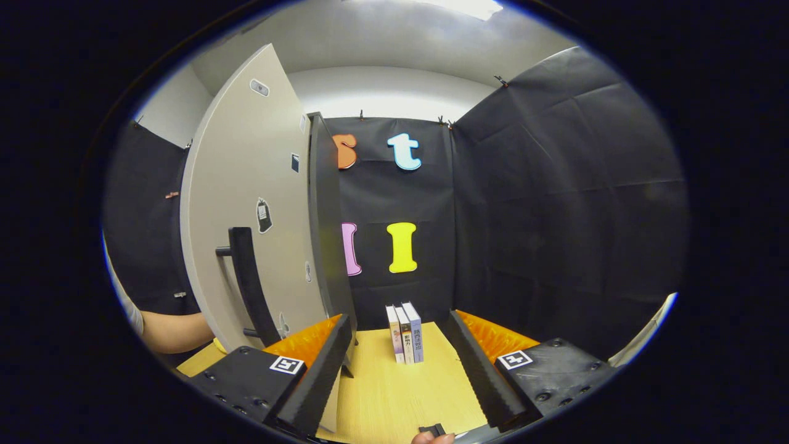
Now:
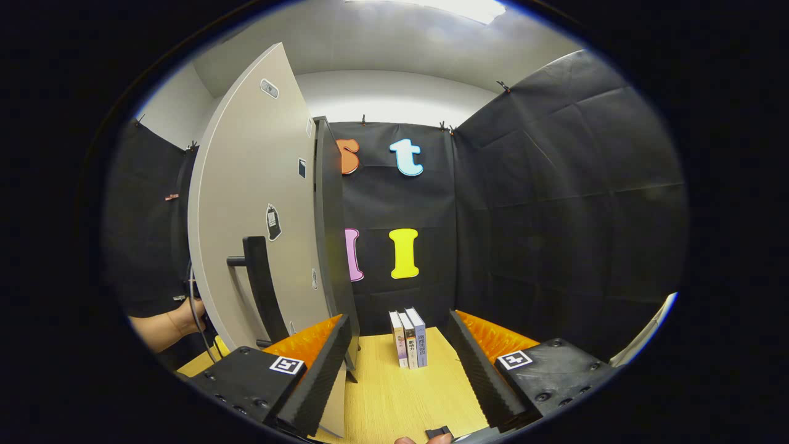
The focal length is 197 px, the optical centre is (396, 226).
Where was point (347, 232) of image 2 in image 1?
[345, 226]
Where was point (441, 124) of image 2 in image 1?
[440, 119]
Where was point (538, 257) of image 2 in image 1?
[536, 252]
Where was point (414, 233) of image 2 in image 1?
[412, 227]
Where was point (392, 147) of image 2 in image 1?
[390, 141]
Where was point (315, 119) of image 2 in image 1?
[310, 115]
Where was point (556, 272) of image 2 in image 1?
[555, 268]
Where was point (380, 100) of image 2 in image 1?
[378, 95]
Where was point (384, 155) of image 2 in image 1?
[382, 149]
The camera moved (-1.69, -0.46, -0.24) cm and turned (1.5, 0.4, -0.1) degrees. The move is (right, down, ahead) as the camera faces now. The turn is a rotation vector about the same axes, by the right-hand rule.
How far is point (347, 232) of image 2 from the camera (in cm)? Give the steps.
In image 1: (345, 226)
Lens distortion: small
Corrected for the turn = (345, 226) rotated by (-1.5, -0.4, 0.1) degrees = (344, 231)
Disparity in x = 344 - 347 = -3 px, too small to triangulate
Estimated depth ~ 93.2 cm
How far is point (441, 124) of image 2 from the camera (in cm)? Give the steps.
In image 1: (440, 119)
Lens distortion: too large to triangulate
Estimated depth ~ 111.3 cm
